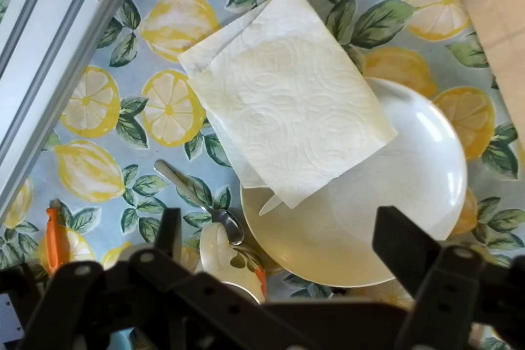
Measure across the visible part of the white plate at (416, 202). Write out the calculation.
Real size ≈ 21.3 cm
Edges: (280, 265), (448, 123)
Size in pixels = √((448 − 280)² + (265 − 123)²) = 220 px
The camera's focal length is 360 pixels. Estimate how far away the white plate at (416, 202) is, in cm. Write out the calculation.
Depth = focal length × real size ÷ size in pixels = 360 × 21.3 ÷ 220 = 34.9 cm
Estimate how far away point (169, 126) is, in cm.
40.2
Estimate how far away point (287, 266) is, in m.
0.390
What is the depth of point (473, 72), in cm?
34.8
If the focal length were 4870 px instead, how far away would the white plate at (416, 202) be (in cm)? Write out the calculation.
Depth = focal length × real size ÷ size in pixels = 4870 × 21.3 ÷ 220 = 471.5 cm
